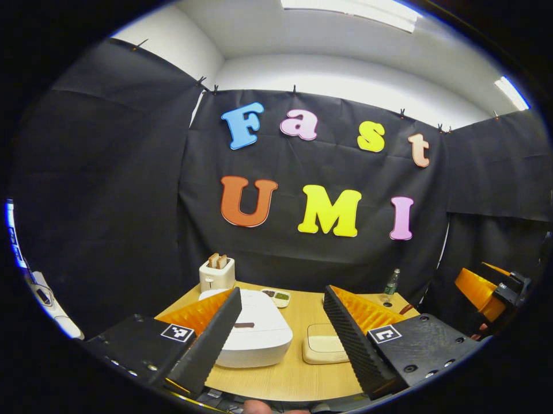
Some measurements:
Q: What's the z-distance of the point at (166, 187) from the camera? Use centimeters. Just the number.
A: 83.3
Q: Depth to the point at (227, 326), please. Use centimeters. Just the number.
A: 9.8
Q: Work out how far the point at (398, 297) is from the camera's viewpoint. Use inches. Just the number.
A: 27.8
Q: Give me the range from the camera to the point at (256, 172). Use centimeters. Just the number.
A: 95.2
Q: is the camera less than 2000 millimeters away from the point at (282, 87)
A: yes
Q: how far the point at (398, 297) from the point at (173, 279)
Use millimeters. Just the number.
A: 1270
